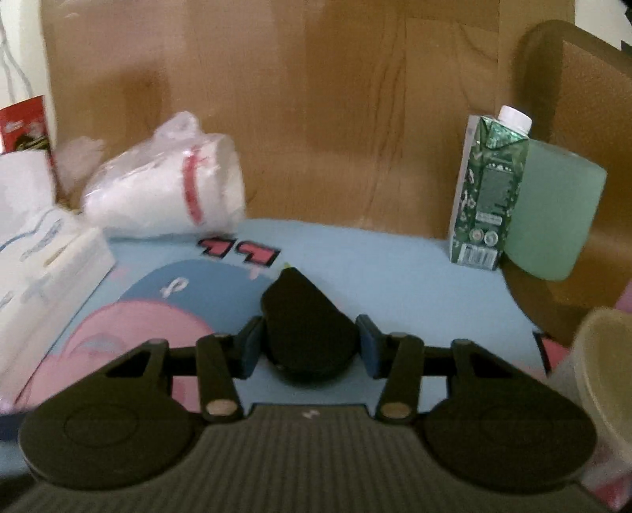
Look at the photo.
The depth of the pale green roll seen at 553,213 is 0.172 m.
The direct distance between the green drink carton seen at 488,197 and the pale green roll seen at 553,213 works out to 0.061 m.
Between the blanket seen at 395,284 and the black soft pouch seen at 308,332, the one lying at greater depth is the blanket.
The wooden headboard seen at 336,118 sits 0.264 m from the camera.
A string stretched from the wooden headboard seen at 336,118 to the black soft pouch seen at 308,332 would measure 0.217 m.
A straight line from the spot at pixel 464,301 to the blanket seen at 395,284 would be 0.050 m long.
